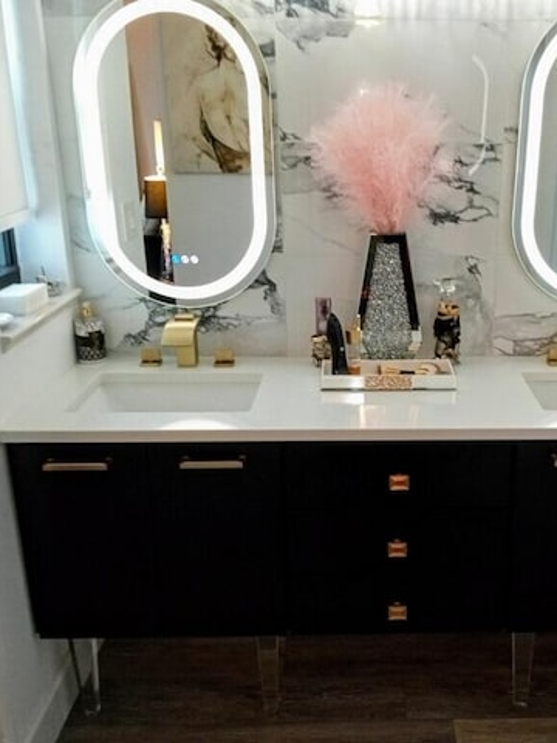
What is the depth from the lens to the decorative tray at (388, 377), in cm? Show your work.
Opposite edges: (320, 376), (456, 374)
True span parallel to the image plane: about 35.5 cm
Span in the image = sqrt((456 - 320)^2 + (376 - 374)^2) = 136 px
Focal length: about 790 px
Depth = focal length * true span / span in the image = 790 * 35.5 / 136 = 206.2 cm
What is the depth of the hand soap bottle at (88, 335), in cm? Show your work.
Opposite edges: (85, 300), (92, 361)
True span parallel to the image plane: about 17.4 cm
Span in the image = sqrt((92 - 85)^2 + (361 - 300)^2) = 61 px
Depth = focal length * true span / span in the image = 790 * 17.4 / 61 = 225.3 cm
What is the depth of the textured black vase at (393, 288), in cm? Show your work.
Opposite edges: (381, 235), (392, 358)
True span parallel to the image plane: about 34.2 cm
Span in the image = sqrt((392 - 381)^2 + (358 - 235)^2) = 123 px
Depth = focal length * true span / span in the image = 790 * 34.2 / 123 = 219.7 cm
